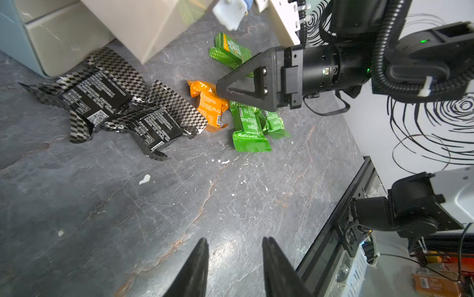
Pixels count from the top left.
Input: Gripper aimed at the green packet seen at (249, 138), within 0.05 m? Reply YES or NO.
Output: YES
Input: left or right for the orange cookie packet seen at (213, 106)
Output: left
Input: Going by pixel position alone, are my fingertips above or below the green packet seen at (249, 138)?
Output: below
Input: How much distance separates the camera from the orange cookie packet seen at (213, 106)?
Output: 0.221 m
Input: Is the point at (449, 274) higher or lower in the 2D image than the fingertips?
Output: lower
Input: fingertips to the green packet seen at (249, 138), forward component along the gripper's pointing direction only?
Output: 0.162 m
